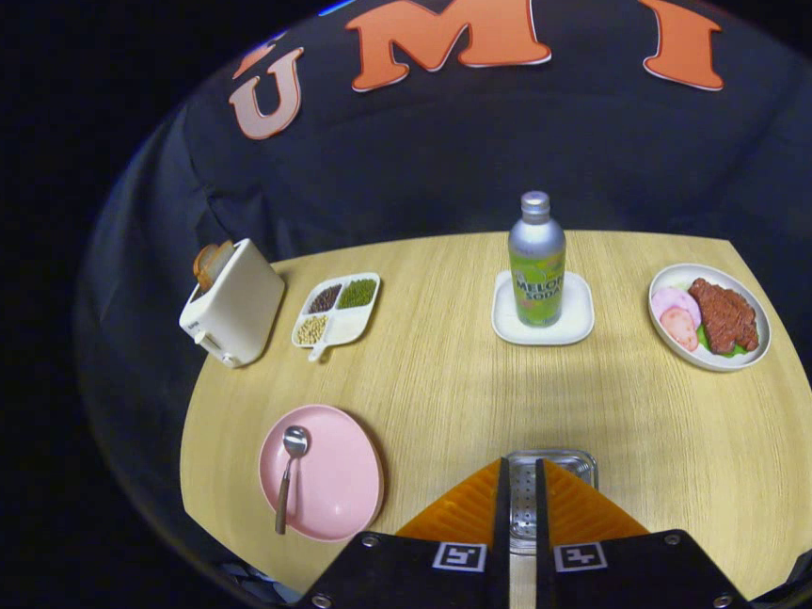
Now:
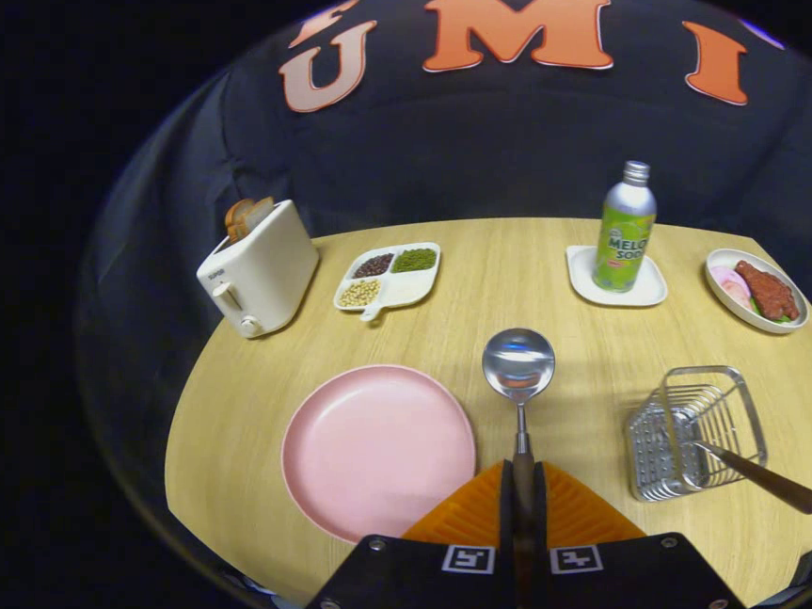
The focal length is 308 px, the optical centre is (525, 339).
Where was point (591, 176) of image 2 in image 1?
[539, 182]
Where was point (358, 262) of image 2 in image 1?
[314, 294]
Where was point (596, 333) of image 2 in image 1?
[506, 375]
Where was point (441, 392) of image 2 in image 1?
[358, 433]
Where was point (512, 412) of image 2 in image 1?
[421, 451]
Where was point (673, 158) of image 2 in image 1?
[632, 156]
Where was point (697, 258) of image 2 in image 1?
[648, 276]
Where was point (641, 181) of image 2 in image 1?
[539, 218]
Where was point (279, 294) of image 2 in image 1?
[249, 332]
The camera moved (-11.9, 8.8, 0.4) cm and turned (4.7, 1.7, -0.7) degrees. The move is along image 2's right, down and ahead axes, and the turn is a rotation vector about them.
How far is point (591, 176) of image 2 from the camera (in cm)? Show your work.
Match in image 1: (539, 182)
Lens distortion: too large to triangulate
Estimated depth: about 54.5 cm
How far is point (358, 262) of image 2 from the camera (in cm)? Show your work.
Match in image 1: (314, 294)
Lens distortion: too large to triangulate
Estimated depth: about 46.8 cm
